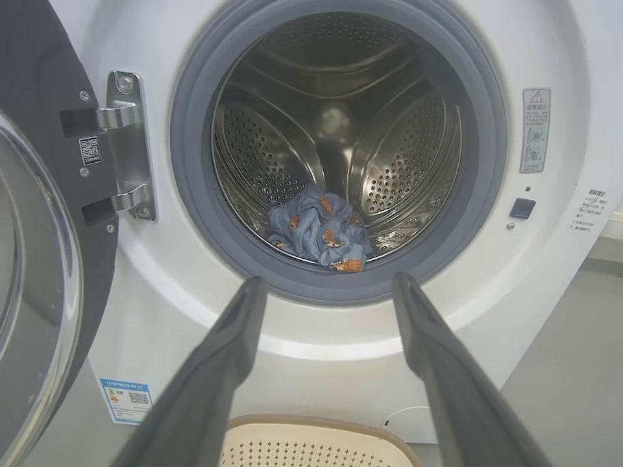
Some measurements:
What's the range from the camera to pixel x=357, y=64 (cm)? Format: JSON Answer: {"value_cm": 56.5}
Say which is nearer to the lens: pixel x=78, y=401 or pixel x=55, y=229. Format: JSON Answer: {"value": "pixel x=55, y=229"}
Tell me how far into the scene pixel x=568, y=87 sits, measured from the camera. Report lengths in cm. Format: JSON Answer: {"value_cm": 26.6}
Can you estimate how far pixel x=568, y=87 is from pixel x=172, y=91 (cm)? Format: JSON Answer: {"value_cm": 35.7}
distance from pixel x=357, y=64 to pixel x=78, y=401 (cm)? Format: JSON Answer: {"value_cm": 75.4}
